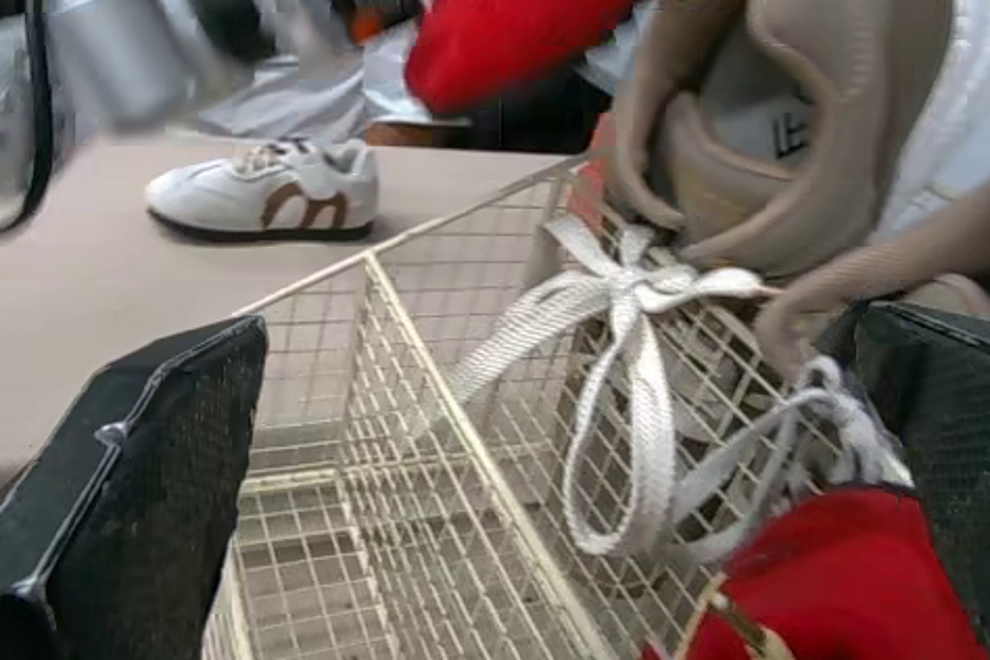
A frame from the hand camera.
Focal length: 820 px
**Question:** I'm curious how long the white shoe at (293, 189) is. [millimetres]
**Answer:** Roughly 148 mm

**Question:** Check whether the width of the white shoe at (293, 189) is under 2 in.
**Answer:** Nope

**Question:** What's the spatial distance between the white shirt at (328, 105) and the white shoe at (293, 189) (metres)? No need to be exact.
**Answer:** Roughly 0.40 m

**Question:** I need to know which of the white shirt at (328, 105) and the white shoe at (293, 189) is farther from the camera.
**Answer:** The white shirt

